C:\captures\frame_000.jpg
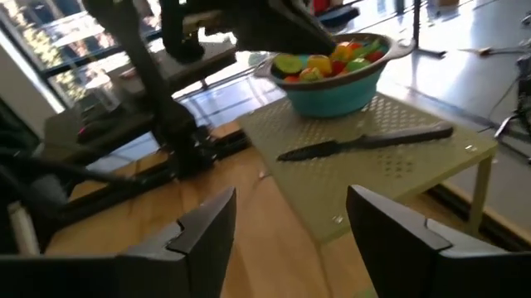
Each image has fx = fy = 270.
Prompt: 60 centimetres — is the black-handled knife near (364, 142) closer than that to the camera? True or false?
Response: true

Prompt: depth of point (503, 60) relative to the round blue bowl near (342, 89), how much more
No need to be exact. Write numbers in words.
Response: one hundred ninety-two centimetres

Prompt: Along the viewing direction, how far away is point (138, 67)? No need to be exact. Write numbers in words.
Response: fifty-three centimetres

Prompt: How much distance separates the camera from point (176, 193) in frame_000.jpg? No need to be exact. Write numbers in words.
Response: sixty-two centimetres

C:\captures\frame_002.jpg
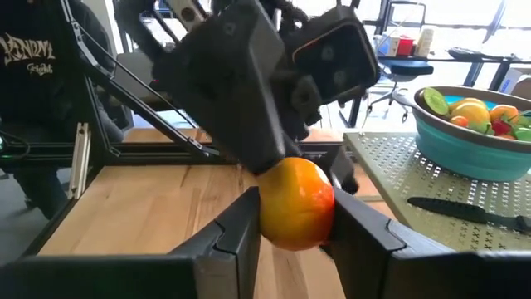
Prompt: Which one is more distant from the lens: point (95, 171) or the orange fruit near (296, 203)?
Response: point (95, 171)

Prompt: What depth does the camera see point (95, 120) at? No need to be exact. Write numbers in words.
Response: fifty-five centimetres

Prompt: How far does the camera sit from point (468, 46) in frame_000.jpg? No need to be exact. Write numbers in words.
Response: two hundred sixty-one centimetres

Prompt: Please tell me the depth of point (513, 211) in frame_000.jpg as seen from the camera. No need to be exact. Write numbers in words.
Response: one hundred twenty-four centimetres

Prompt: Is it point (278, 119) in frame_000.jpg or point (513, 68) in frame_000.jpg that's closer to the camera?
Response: point (278, 119) in frame_000.jpg

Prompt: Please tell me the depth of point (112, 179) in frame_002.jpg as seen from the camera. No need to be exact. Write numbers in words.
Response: fifty-six centimetres

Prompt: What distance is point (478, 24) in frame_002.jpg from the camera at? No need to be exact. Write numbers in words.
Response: three hundred twenty-four centimetres

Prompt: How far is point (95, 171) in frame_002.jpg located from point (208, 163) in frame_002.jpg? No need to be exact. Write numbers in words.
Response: twenty-four centimetres

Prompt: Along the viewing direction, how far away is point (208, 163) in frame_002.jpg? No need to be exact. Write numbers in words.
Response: sixty-three centimetres

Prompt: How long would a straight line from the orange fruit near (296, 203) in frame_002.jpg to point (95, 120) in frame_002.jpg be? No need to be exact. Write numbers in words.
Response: fifty-nine centimetres

